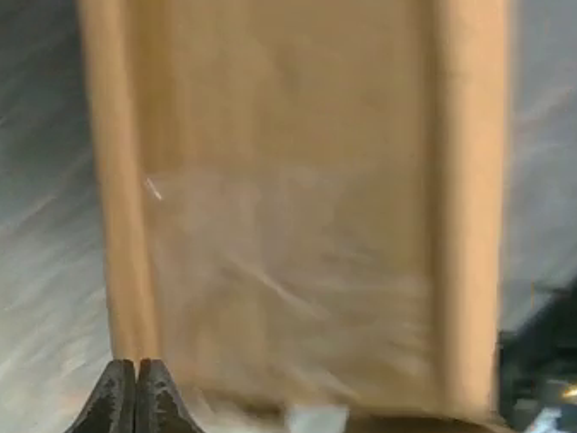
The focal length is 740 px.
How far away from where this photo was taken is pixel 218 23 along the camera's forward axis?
163 millimetres

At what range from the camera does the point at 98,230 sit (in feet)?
0.903

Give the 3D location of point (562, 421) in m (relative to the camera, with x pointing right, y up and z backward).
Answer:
(0.198, -0.153, -0.581)

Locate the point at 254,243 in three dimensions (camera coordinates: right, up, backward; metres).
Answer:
(-0.009, -0.007, -0.176)

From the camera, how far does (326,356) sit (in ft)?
0.607

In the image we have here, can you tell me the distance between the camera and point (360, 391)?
0.188 meters

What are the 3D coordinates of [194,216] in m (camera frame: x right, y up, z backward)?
(-0.022, 0.000, -0.167)

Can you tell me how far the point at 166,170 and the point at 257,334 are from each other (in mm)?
46

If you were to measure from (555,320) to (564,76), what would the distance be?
0.162 meters

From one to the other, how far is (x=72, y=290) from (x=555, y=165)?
14.27 inches

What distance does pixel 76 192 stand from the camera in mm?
266

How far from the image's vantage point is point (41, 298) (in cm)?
26.0

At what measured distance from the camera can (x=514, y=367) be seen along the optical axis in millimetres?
515

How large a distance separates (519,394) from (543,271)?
0.084 metres

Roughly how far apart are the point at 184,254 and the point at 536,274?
40.8 centimetres

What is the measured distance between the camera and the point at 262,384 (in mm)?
181

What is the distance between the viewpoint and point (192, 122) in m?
0.164
